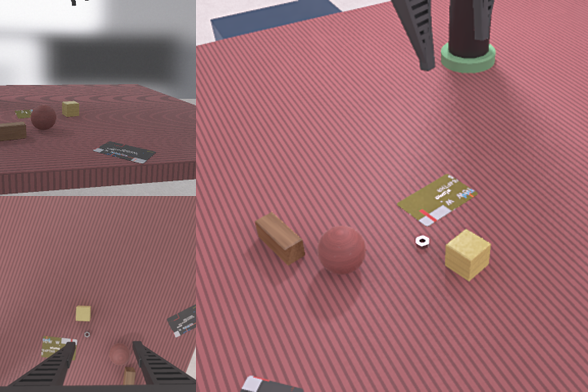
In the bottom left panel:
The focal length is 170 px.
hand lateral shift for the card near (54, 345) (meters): left: 0.122
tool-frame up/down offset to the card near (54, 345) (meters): down: 0.127
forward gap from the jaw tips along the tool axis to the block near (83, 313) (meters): 0.224
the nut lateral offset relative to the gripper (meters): left: 0.040
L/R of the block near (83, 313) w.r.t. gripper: left
